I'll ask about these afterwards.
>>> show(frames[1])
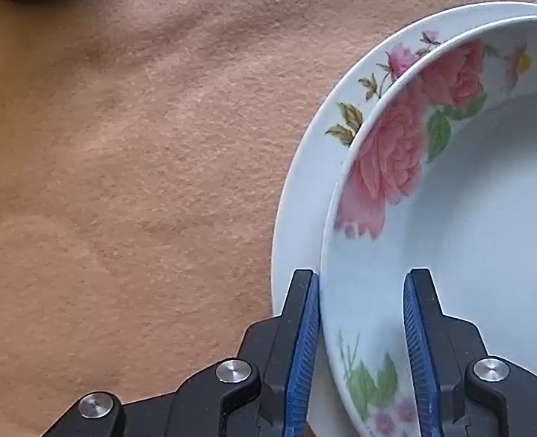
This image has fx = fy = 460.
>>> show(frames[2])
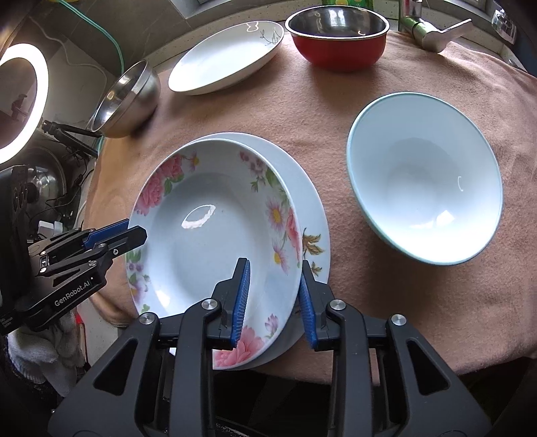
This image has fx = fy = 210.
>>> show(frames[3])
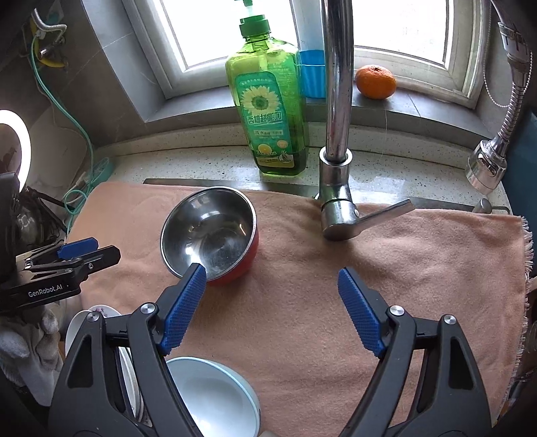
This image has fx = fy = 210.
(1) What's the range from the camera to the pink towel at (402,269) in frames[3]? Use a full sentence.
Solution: The estimated depth of the pink towel at (402,269) in frames[3] from the camera is 18.9 centimeters.
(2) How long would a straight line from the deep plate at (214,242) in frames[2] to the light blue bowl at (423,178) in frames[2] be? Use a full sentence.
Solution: The real-world distance between the deep plate at (214,242) in frames[2] and the light blue bowl at (423,178) in frames[2] is approximately 17.2 centimeters.
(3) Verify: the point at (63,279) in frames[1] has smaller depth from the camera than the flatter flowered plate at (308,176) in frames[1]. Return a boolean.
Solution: false
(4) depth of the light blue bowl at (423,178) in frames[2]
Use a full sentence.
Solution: The z-distance from the camera to the light blue bowl at (423,178) in frames[2] is 12.2 centimeters.
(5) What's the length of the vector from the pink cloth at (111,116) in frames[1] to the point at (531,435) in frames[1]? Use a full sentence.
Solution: The pink cloth at (111,116) in frames[1] and the point at (531,435) in frames[1] sit about 17.2 centimeters from each other.
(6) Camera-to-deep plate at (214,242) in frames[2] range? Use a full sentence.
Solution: The depth of the deep plate at (214,242) in frames[2] is 16.5 centimeters.
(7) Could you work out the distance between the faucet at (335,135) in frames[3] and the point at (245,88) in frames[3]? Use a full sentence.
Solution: Between the faucet at (335,135) in frames[3] and the point at (245,88) in frames[3], the distance is 12.1 centimeters.
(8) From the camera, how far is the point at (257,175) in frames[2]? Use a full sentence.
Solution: The camera is separated from the point at (257,175) in frames[2] by 13.6 centimeters.
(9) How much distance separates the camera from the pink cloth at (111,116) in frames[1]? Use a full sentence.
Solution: Seen from the camera, the pink cloth at (111,116) in frames[1] lies at a depth of 17.4 centimeters.
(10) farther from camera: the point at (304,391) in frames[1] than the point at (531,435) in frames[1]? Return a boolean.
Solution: true
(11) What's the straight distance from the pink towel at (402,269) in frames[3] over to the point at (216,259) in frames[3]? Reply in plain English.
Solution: Straight-line distance, the pink towel at (402,269) in frames[3] to the point at (216,259) in frames[3]: 21.2 centimeters.
